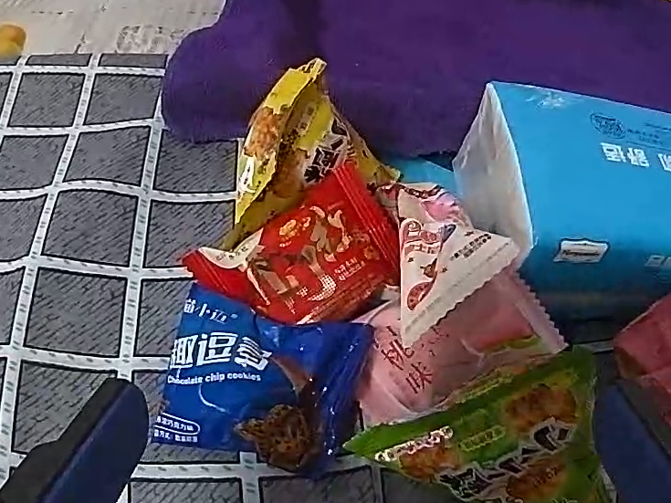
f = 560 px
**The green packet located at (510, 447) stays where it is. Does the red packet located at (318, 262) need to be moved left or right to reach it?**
Right

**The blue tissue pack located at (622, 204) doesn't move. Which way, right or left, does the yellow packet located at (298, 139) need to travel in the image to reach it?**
Right

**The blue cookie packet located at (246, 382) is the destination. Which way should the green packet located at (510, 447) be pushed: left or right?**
Left

